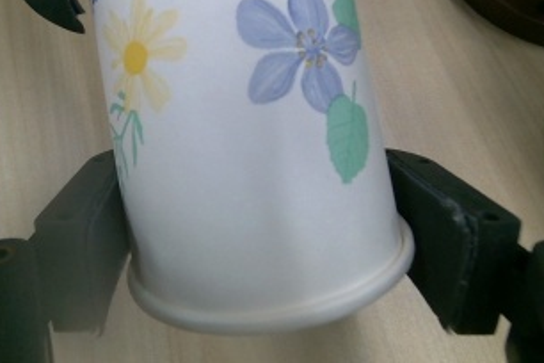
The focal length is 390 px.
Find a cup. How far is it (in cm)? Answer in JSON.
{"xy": [272, 242], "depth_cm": 5.6}
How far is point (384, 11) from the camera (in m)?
0.164
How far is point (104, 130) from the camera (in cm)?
15.7
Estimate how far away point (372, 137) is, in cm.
6.2
